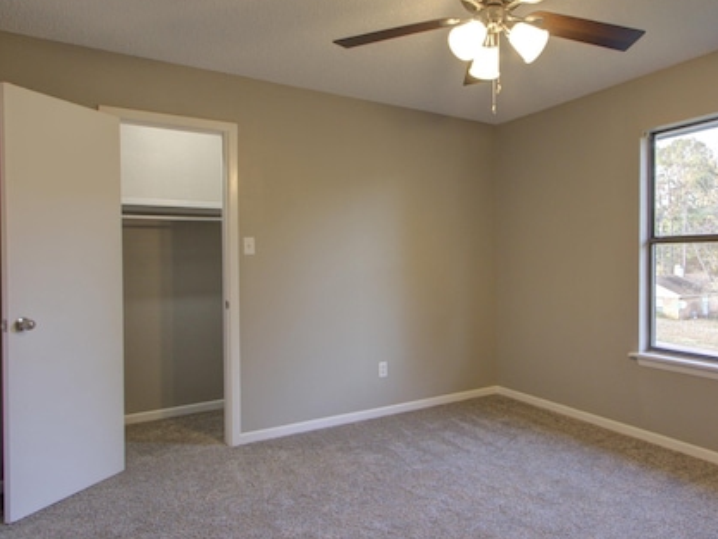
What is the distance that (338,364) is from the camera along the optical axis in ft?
13.2

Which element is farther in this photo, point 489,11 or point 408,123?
point 408,123

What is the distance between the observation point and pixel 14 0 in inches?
108

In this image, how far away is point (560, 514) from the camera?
2.45 metres

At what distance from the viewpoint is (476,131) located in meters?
4.58

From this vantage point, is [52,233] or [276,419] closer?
[52,233]

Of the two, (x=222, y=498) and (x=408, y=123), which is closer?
(x=222, y=498)

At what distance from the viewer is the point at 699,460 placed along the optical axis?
2950 mm

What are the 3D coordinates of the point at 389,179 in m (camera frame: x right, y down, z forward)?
(0.26, -0.71, 4.20)

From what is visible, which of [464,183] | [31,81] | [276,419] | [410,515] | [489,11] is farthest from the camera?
[464,183]

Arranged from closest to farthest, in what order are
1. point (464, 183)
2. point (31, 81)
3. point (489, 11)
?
point (489, 11)
point (31, 81)
point (464, 183)

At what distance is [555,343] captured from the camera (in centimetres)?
406

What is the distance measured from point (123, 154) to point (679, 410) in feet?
14.3

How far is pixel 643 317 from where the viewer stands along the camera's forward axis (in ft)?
11.0

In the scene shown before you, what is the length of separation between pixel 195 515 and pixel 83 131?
6.82ft

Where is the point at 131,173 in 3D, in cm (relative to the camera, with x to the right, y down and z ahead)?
(-171, -75, 435)

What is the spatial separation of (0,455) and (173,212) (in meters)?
1.94

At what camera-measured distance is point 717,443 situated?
289 cm

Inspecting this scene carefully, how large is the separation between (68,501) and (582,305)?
3363mm

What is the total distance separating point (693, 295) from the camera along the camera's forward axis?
10.3 feet

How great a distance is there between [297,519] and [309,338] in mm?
1506

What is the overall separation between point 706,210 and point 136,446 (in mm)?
3949

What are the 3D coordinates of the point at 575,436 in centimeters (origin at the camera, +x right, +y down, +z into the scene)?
(149, 114, 347)
